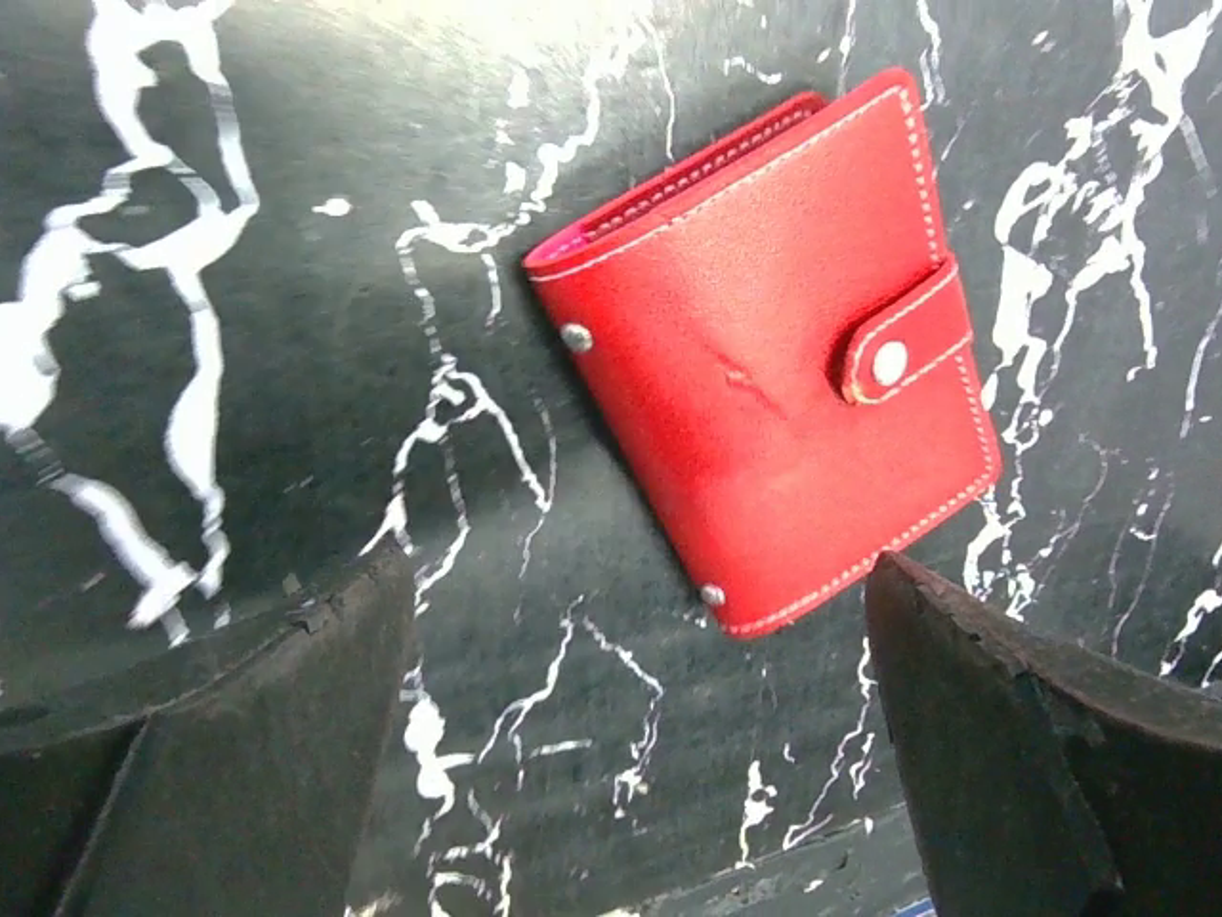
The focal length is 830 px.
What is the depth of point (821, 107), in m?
0.153
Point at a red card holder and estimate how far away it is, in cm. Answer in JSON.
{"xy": [751, 291], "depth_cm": 15.8}
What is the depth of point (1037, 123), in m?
0.198
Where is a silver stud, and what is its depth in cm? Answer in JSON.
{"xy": [577, 335], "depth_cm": 15.7}
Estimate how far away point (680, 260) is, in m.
0.150
